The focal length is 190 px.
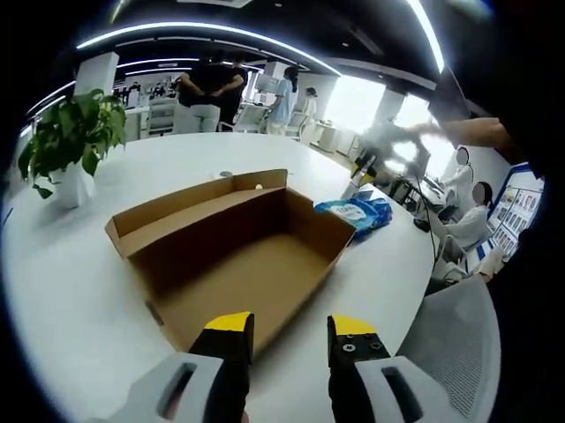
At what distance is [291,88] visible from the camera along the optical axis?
1.868 m

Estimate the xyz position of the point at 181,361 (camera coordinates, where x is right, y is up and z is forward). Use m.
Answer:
(-0.041, -0.050, 0.047)

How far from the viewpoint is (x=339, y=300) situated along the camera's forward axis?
0.928ft

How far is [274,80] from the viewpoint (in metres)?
2.702

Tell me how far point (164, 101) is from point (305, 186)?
2.900 metres

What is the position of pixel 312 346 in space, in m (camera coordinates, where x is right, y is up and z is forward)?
(0.029, -0.157, 0.210)

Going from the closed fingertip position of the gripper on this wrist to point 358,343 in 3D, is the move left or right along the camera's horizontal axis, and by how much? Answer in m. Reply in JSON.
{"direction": "right", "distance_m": 0.035}

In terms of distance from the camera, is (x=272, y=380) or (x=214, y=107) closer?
(x=272, y=380)

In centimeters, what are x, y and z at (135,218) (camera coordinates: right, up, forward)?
(-27.4, 1.9, 24.3)

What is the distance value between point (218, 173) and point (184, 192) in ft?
0.689

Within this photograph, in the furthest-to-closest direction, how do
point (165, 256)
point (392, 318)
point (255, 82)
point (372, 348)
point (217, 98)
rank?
point (255, 82)
point (217, 98)
point (392, 318)
point (165, 256)
point (372, 348)

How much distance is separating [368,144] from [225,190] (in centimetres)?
37.7

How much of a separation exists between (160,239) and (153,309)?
92 millimetres

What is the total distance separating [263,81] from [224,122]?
150.4 cm

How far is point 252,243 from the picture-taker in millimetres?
326

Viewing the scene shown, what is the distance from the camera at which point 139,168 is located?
0.419m

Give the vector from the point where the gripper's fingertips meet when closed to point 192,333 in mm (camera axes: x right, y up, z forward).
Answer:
(-116, -76, 52)

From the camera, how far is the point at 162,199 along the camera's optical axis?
11.18 inches

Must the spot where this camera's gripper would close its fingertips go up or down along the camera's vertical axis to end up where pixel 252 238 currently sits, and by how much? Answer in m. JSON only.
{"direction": "up", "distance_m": 0.033}

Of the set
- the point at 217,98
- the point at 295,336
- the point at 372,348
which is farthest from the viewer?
the point at 217,98

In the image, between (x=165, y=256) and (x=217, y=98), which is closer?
(x=165, y=256)

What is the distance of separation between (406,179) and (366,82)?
171.21 inches

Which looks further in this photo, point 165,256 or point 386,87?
point 386,87

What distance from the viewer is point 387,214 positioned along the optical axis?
52.4 cm

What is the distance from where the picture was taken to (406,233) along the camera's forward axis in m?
0.551

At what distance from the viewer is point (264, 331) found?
0.677 feet

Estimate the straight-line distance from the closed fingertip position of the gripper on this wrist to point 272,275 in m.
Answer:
0.164
